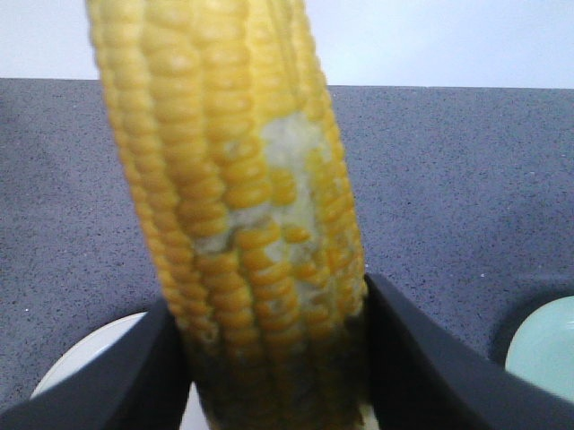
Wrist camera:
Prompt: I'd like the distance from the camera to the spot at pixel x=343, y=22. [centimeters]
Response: Around 50.8 cm

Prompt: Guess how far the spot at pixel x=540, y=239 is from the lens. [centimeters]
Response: Around 45.9 cm

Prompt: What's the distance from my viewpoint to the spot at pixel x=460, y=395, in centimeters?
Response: Around 6.5 cm

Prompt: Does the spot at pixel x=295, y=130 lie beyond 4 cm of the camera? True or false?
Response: True

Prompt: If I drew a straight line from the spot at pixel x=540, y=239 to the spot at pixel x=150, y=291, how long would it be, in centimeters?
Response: Around 39.6 cm

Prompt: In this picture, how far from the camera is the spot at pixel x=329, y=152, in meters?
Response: Around 0.085 m

